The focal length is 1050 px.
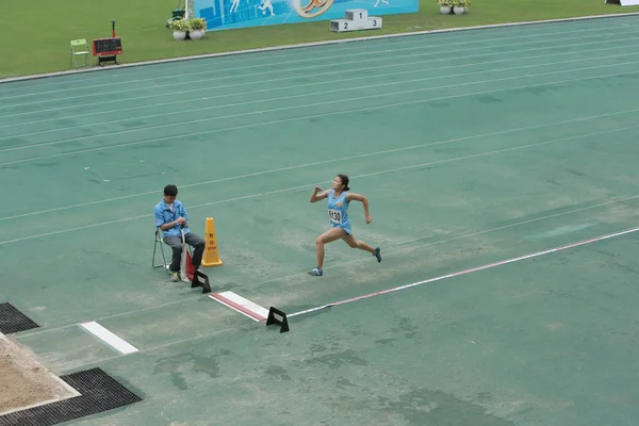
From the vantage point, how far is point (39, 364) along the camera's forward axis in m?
11.7

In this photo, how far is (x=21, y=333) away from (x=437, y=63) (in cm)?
2147

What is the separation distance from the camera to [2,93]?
94.8ft

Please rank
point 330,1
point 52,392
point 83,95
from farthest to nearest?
point 330,1 → point 83,95 → point 52,392

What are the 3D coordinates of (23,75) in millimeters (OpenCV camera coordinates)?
(-8765, -4090, 31234)

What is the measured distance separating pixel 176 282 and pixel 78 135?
1012 centimetres

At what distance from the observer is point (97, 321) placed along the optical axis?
516 inches

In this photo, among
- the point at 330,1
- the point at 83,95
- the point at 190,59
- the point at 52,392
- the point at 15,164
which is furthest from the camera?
the point at 330,1

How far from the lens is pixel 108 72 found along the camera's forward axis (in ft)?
104

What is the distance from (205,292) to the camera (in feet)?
46.0

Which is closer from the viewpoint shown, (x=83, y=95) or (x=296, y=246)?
(x=296, y=246)

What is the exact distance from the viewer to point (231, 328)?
12.7 metres

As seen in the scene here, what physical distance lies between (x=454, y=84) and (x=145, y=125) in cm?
887

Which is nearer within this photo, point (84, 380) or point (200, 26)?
point (84, 380)

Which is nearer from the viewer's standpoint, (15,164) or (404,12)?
(15,164)

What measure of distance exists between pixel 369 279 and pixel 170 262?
9.60 ft

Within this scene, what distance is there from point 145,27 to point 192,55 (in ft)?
22.7

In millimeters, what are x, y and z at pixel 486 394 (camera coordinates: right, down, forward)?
(1717, 1871, 10852)

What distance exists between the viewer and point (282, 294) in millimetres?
13883

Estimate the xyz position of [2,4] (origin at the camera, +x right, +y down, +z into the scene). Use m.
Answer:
(-13.89, -9.13, 46.16)

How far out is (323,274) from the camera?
14.6m

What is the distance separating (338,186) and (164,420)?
5010mm

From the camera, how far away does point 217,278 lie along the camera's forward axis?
14.6 m
